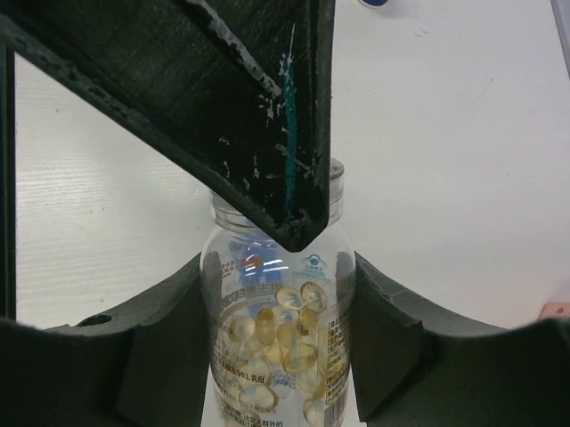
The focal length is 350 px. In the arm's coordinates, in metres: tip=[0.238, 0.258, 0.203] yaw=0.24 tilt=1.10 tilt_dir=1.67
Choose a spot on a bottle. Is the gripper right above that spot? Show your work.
Bottle: pixel (278, 302)
Spot straight below the gripper: (280, 253)
Gap right in the image ~ -0.013 m
Gap up in the image ~ -0.017 m
Image right, in the arm's axes = (cos(yaw), sin(yaw)) = (cos(0.24), sin(0.24)) = (0.971, 0.238)
Image up, in the arm's axes = (-sin(yaw), cos(yaw)) = (-0.238, 0.971)
Move = gap right * image right + gap up * image up = -0.013 * (0.971, 0.238) + (-0.017) * (-0.238, 0.971) = (-0.009, -0.020) m
Target = tip + move = (0.238, 0.258) + (-0.009, -0.020) = (0.229, 0.238) m
Length of the move = sqrt((-0.009)**2 + (-0.020)**2) = 0.022 m
Lined up (within 0.02 m)? 0.022 >= 0.02, so no
